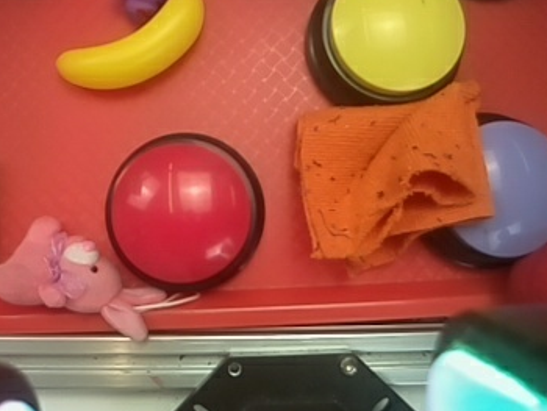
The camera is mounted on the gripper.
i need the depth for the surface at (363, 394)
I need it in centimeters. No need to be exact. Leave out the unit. 26
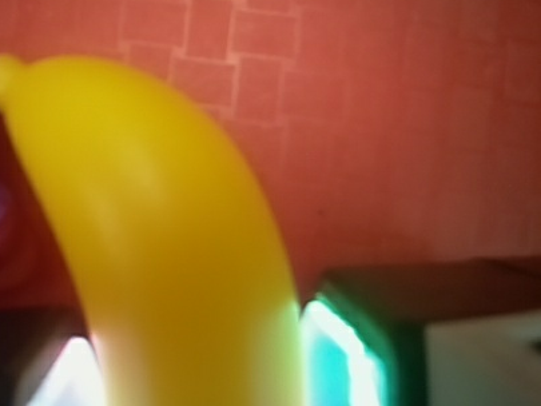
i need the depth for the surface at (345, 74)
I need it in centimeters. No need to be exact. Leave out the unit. 7
